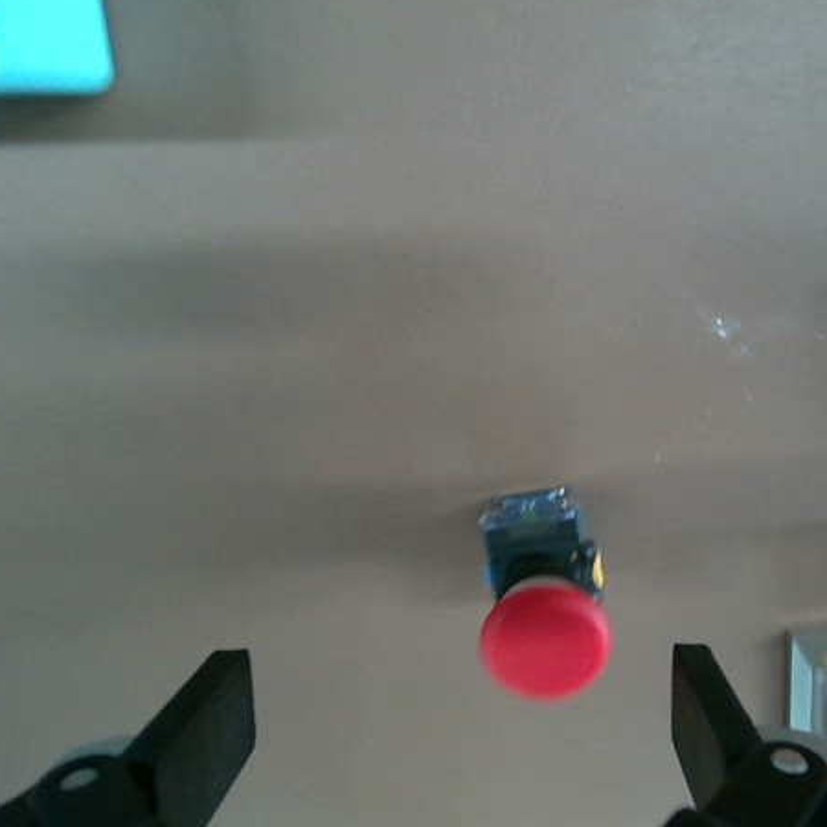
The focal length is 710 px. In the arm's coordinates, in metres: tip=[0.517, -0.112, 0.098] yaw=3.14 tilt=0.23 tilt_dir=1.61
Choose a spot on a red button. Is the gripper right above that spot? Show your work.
Red button: pixel (543, 601)
Where the gripper would land: (480, 466)
Gap right in the picture ≈ 0.020 m
Gap up in the picture ≈ -0.012 m
Picture right, in the arm's axes = (cos(yaw), sin(yaw)) = (cos(3.14), sin(3.14)) = (-1.000, 0.002)
Picture up, in the arm's axes = (-sin(yaw), cos(yaw)) = (-0.002, -1.000)
Move = gap right · picture right + gap up · picture up = 0.020 · (-1.000, 0.002) + (-0.012) · (-0.002, -1.000) = (-0.020, 0.012) m
New position = tip + move = (0.517, -0.112) + (-0.020, 0.012) = (0.497, -0.100) m
Length of the move = √((-0.020)² + 0.012²) = 0.023 m
Lined up (within 0.02 m)? 0.023 ≥ 0.02, so no
